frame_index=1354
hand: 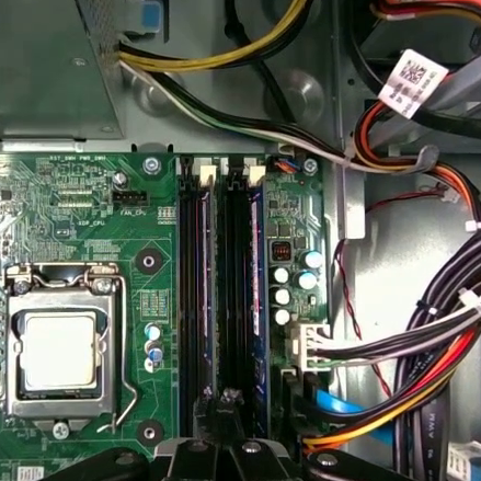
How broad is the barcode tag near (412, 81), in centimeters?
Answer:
1.3
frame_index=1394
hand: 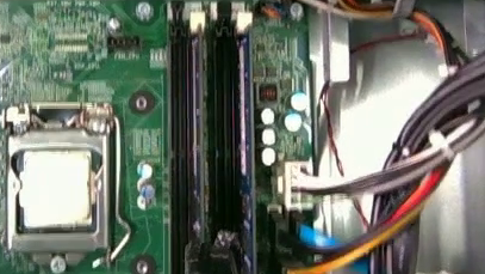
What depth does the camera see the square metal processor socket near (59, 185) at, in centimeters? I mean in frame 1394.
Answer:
21.2
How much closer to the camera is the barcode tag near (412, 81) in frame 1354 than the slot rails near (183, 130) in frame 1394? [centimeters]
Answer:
9.0
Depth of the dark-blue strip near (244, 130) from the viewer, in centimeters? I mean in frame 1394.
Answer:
20.4
